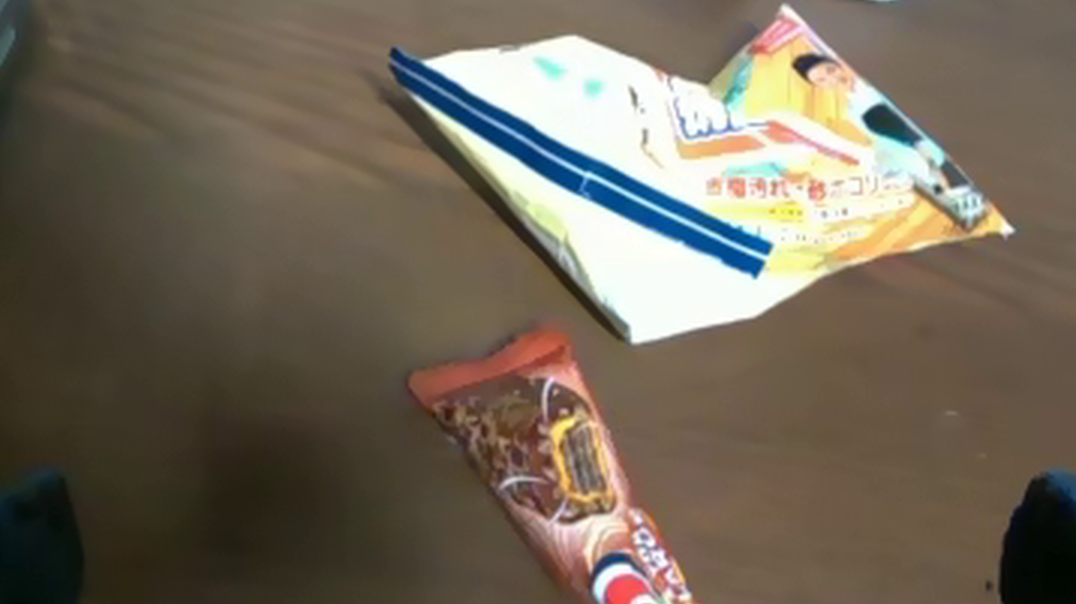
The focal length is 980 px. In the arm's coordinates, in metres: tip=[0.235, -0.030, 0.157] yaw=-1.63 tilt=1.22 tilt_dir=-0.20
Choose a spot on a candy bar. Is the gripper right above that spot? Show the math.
Candy bar: pixel (590, 521)
Where the gripper would land: below the picture
Error right in the picture ≈ 0.069 m
Error up in the picture ≈ 0.068 m
Picture right, in the arm's axes = (cos(yaw), sin(yaw)) = (cos(-1.63), sin(-1.63)) = (-0.059, -0.998)
Picture up, in the arm's axes = (-sin(yaw), cos(yaw)) = (0.998, -0.059)
Move = error right · picture right + error up · picture up = 0.069 · (-0.059, -0.998) + 0.068 · (0.998, -0.059) = (0.064, -0.073) m
Target = tip + move = (0.235, -0.030) + (0.064, -0.073) = (0.299, -0.103) m
Distance to move = √(0.064² + (-0.073)²) = 0.097 m
Lined up (within 0.02 m)? 0.097 ≥ 0.02, so no
